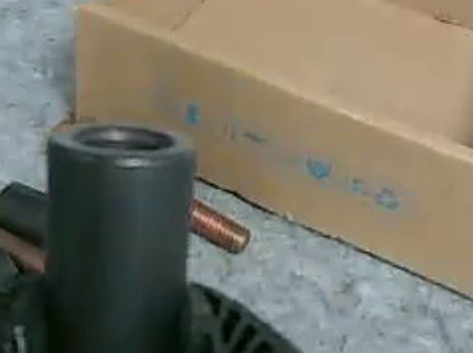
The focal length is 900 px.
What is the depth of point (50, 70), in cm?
34.6
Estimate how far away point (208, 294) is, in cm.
12.3
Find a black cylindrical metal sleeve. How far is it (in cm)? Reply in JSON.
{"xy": [122, 180], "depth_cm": 11.0}
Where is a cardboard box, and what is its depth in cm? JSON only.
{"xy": [370, 52], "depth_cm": 36.5}
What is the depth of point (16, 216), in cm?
27.1
